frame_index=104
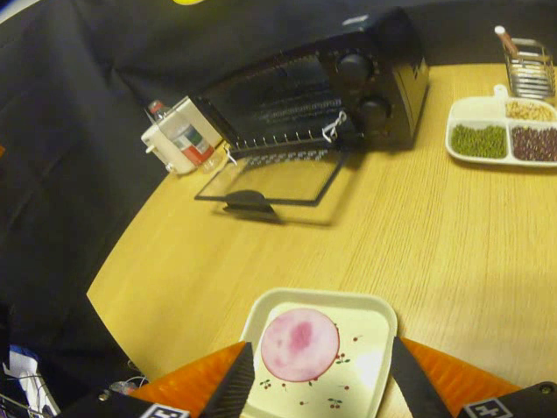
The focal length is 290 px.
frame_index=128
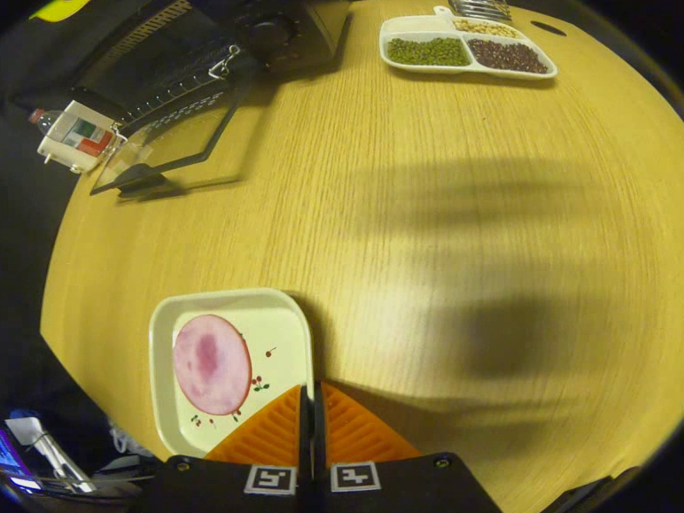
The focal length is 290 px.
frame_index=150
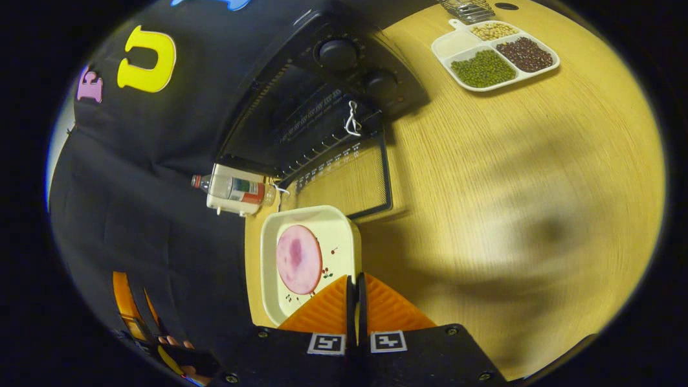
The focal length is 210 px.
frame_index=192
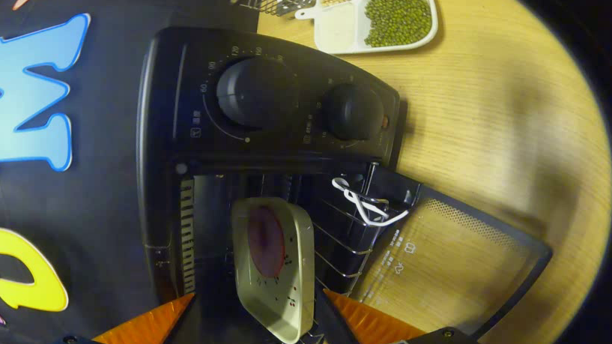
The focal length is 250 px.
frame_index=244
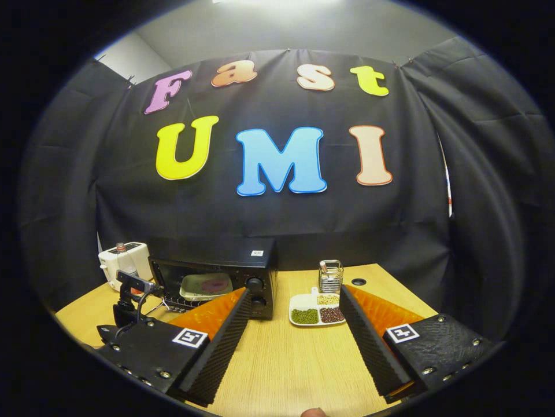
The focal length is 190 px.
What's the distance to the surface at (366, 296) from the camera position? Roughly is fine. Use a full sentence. Relative to the camera, the surface at (366, 296) sits at a depth of 110 millimeters.
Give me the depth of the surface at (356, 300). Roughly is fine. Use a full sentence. The depth of the surface at (356, 300) is 107 millimeters.
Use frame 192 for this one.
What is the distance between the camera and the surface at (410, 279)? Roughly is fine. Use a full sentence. From the lens, the surface at (410, 279) is about 156 millimeters away.
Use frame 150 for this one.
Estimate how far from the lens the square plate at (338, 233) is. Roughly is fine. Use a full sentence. Looking through the camera, the square plate at (338, 233) is about 165 millimeters away.
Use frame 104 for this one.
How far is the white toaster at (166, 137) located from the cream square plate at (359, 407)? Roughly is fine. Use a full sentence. A string stretched from the white toaster at (166, 137) to the cream square plate at (359, 407) would measure 621 millimeters.
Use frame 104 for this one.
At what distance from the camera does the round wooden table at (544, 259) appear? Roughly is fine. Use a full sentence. The round wooden table at (544, 259) lies at roughly 142 millimeters from the camera.
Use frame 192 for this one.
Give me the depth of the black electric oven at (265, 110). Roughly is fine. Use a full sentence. Seen from the camera, the black electric oven at (265, 110) lies at a depth of 95 millimeters.
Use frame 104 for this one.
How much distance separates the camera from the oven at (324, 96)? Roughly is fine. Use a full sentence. The oven at (324, 96) lies at roughly 434 millimeters from the camera.
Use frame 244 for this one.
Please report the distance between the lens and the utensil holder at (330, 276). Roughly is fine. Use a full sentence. The utensil holder at (330, 276) has a depth from the camera of 496 millimeters.
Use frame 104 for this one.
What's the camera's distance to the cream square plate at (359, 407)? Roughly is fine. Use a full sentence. The range from the camera to the cream square plate at (359, 407) is 153 millimeters.
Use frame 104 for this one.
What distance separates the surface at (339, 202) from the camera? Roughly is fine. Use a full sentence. The estimated depth of the surface at (339, 202) from the camera is 326 millimeters.
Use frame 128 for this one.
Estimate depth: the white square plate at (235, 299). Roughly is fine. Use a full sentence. The distance from the camera to the white square plate at (235, 299) comes out to 159 millimeters.
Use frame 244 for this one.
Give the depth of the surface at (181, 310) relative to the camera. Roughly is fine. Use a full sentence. The surface at (181, 310) appears at a camera distance of 386 millimeters.
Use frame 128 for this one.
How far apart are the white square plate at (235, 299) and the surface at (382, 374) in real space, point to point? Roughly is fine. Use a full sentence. The estimated distance from the surface at (382, 374) to the white square plate at (235, 299) is 97 millimeters.
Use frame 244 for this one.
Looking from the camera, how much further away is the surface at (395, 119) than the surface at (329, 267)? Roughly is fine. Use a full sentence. Relative to the camera, the surface at (395, 119) is deeper than the surface at (329, 267) by 105 millimeters.
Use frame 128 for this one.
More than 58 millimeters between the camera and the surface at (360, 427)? Yes.
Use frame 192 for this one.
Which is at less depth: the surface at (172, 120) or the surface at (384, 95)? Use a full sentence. Comparing how far the surface at (172, 120) and the surface at (384, 95) are from the camera, the nearer is the surface at (172, 120).
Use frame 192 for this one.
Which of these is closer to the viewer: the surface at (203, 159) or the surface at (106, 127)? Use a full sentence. Comparing the surface at (203, 159) with the surface at (106, 127), the nearer to the camera is the surface at (203, 159).
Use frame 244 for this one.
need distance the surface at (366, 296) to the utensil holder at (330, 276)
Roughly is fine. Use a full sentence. Taking depth into account, the surface at (366, 296) and the utensil holder at (330, 276) are 425 millimeters apart.
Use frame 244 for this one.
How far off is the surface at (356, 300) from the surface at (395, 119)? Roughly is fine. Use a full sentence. The straight-line distance between the surface at (395, 119) and the surface at (356, 300) is 873 millimeters.
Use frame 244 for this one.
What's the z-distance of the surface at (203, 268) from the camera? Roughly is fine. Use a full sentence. The image puts the surface at (203, 268) at a depth of 394 millimeters.
